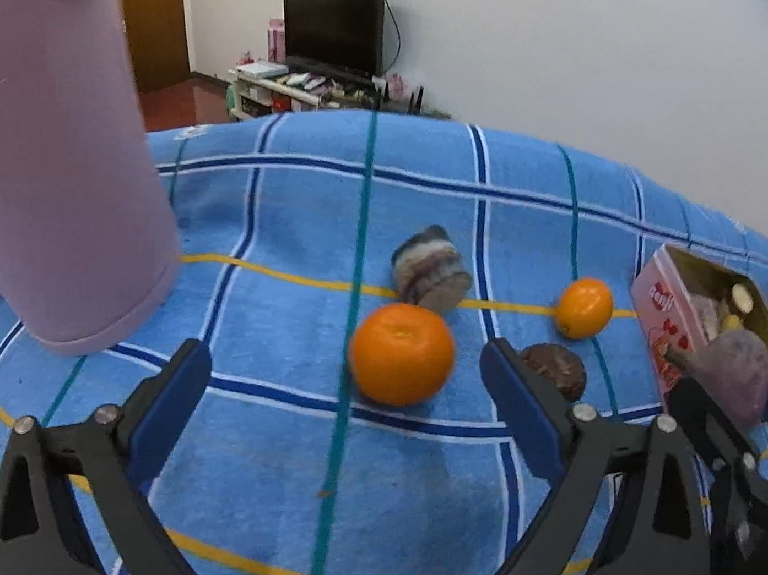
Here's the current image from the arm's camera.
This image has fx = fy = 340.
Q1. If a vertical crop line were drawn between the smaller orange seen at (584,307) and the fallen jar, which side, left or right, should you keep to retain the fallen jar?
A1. left

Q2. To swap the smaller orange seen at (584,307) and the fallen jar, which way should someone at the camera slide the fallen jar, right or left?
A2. right

